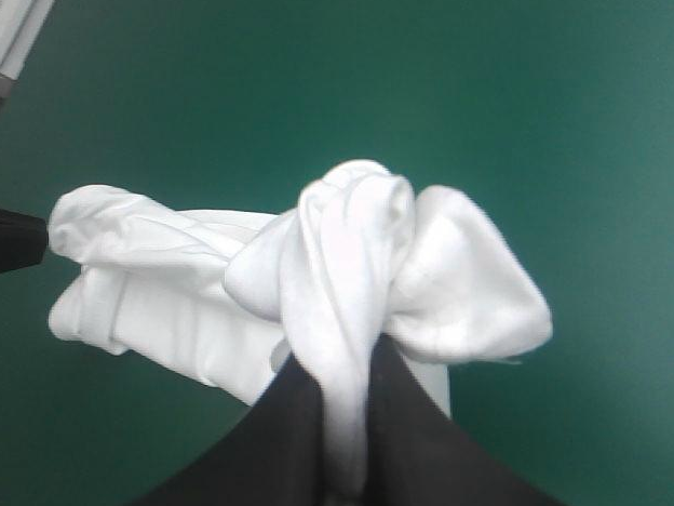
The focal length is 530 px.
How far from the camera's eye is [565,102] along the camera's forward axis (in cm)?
31.6

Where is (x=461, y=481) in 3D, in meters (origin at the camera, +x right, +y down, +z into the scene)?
(0.015, 0.028, 0.067)

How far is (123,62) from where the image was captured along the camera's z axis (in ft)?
1.880

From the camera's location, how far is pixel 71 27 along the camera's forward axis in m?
0.654

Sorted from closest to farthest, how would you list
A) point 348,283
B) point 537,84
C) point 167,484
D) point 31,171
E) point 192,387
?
point 167,484
point 348,283
point 537,84
point 192,387
point 31,171

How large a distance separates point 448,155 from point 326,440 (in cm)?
27.8

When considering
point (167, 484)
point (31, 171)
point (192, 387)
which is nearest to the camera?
point (167, 484)

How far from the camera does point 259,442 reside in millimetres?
76

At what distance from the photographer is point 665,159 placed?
0.283m

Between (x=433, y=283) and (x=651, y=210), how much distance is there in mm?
213

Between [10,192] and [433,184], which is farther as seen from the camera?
[10,192]

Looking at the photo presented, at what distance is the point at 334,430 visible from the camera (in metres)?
0.097

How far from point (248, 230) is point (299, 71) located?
14.2 cm

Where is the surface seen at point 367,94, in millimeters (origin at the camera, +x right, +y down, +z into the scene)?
(23, -117, 390)

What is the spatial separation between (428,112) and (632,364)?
195 millimetres

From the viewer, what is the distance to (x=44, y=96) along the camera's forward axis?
0.639 metres

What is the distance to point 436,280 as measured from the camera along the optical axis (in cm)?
12.7

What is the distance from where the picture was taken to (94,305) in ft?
1.386

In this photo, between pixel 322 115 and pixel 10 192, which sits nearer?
pixel 322 115

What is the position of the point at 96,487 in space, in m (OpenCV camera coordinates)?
(-0.183, 0.178, 0.421)

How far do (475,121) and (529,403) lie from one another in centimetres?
17.3

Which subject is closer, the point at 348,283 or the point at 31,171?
the point at 348,283

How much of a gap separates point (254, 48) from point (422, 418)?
44.5 cm
